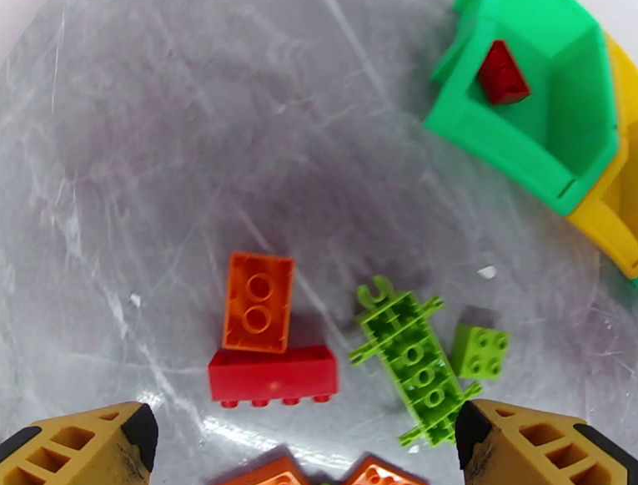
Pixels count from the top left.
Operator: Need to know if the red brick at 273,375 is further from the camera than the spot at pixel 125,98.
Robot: no
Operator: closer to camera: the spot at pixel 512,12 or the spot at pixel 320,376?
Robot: the spot at pixel 320,376
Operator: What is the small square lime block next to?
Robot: The long green toy piece
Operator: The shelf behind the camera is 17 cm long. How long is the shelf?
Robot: The shelf is 17 cm long.
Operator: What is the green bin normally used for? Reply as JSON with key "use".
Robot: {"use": "storing small items"}
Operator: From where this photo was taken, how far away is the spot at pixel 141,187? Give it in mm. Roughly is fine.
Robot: around 185 millimeters
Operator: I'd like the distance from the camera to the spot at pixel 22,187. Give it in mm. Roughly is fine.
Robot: around 171 millimeters
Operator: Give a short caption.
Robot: Toy bricks scattered on a grey surface
